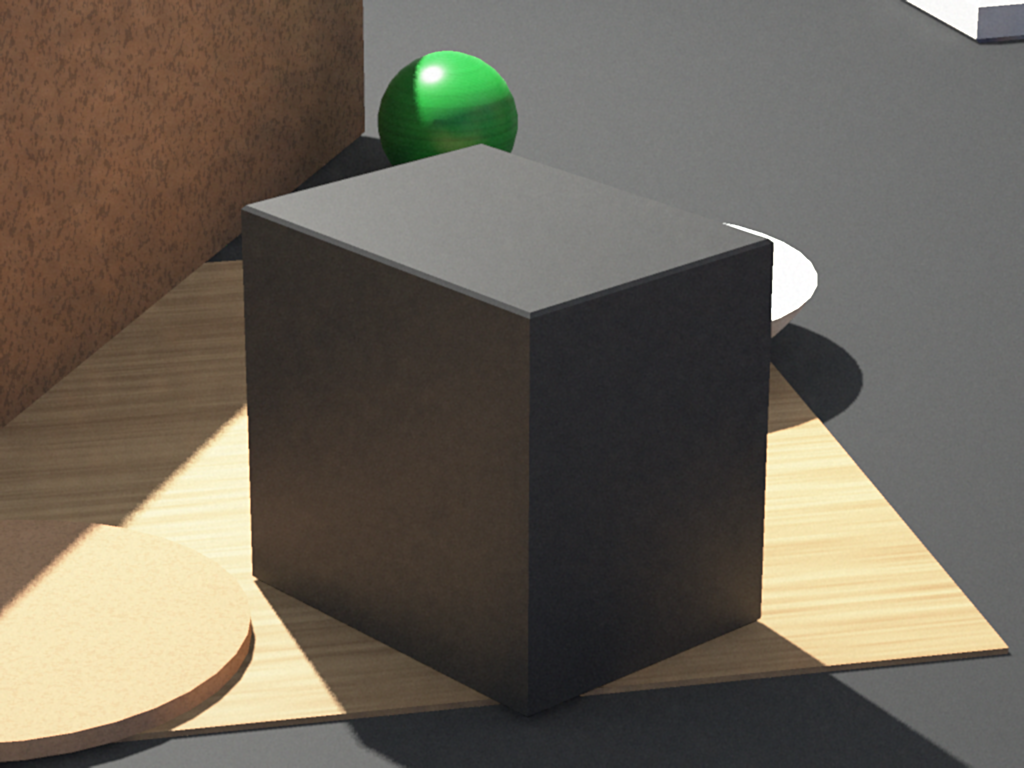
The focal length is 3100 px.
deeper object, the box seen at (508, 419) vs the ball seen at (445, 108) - the ball
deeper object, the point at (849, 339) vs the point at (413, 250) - the point at (849, 339)
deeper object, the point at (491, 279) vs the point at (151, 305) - the point at (151, 305)
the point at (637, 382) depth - 22.7 inches
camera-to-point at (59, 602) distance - 24.4 inches
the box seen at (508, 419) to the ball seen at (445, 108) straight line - 12.1 inches
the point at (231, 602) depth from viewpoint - 24.4 inches
